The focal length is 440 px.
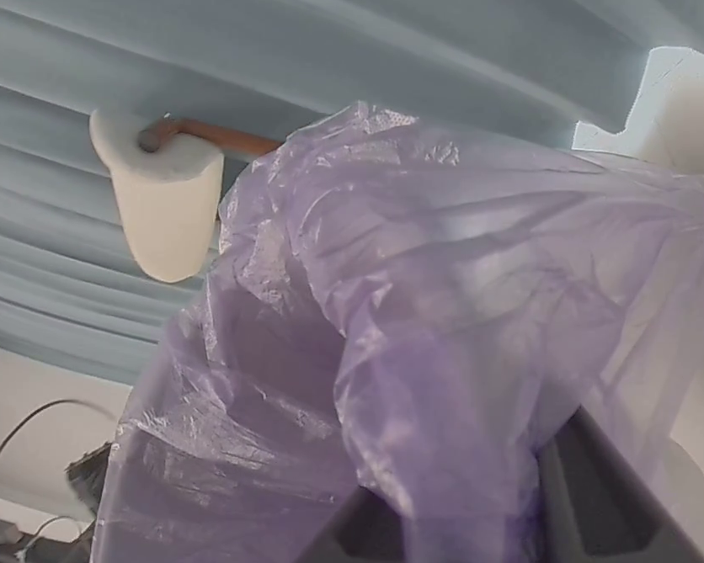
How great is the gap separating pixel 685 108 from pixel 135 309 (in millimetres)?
1707

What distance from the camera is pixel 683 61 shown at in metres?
0.48

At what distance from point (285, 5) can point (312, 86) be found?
0.12 meters

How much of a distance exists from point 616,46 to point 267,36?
515 millimetres

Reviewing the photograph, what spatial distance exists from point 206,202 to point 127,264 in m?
0.61

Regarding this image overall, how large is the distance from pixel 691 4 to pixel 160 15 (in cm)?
70.8

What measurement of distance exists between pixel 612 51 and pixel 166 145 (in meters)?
0.63

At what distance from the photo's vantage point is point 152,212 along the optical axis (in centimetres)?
78.6

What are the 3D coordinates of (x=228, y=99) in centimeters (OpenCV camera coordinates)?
(-21.7, -28.6, 70.0)

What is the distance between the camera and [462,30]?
47.1 centimetres

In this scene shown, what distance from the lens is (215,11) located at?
53.0 cm

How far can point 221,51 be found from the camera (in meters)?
0.55

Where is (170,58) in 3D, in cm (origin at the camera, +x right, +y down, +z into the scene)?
(-26.0, -27.7, 54.4)

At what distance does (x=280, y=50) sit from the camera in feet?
1.85

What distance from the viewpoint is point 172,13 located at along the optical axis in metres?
0.52

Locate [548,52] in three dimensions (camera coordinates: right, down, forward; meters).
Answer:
(0.256, -0.308, 0.494)

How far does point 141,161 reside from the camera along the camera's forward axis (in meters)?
0.50

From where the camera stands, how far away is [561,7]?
46.1 centimetres
